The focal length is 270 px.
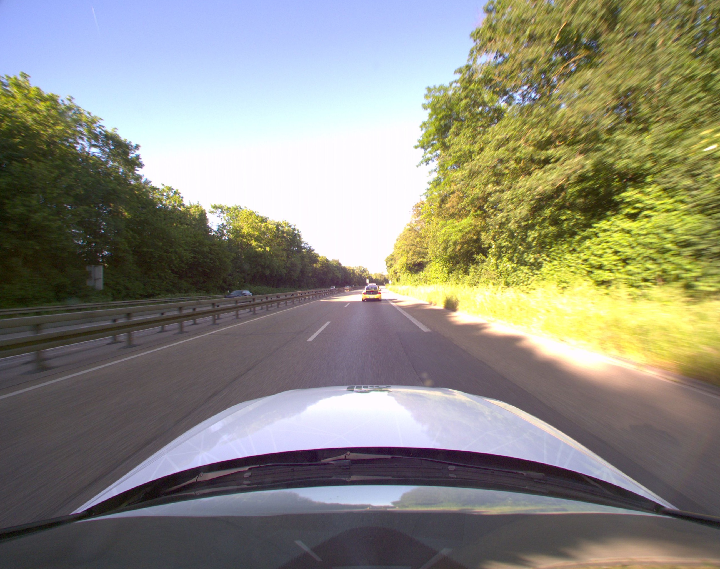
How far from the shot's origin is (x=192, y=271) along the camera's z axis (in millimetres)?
34554

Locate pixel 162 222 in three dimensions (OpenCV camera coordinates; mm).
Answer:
(-22809, -6751, 30322)

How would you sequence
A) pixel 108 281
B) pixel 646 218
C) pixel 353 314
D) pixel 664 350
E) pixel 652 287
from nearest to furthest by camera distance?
pixel 664 350 < pixel 652 287 < pixel 646 218 < pixel 353 314 < pixel 108 281

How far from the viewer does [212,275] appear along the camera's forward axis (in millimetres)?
38420

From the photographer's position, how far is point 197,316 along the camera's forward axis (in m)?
9.76

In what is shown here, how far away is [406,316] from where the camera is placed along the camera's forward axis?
41.8ft

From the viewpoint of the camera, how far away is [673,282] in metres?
7.92

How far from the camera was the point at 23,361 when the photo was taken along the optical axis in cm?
696

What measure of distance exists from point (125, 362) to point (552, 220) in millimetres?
18059

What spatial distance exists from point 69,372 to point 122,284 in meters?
27.1

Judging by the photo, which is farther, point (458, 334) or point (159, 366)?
point (458, 334)

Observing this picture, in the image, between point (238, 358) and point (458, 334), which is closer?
point (238, 358)

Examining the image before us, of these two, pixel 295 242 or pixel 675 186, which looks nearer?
pixel 675 186

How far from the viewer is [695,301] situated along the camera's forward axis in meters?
4.46

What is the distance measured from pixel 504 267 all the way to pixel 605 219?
233 inches

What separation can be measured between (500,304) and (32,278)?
28967 millimetres

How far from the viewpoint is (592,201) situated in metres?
13.3

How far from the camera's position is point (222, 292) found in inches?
1666

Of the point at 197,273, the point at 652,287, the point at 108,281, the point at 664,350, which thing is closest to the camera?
the point at 664,350

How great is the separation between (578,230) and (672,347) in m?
8.62

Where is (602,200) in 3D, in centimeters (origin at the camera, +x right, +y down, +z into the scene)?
(1022, -351, 1159)

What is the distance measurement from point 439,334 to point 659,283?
709 centimetres

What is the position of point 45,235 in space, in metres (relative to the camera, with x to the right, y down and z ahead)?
(-22.56, -3.30, 19.05)
